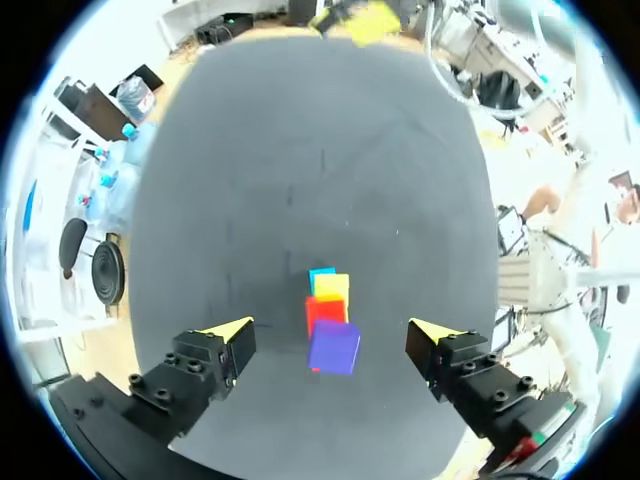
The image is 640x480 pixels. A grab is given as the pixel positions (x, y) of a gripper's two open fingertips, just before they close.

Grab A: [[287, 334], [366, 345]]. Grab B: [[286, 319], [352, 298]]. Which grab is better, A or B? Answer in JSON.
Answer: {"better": "A", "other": "slips"}

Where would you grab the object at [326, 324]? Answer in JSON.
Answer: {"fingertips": [[293, 334], [362, 338]]}

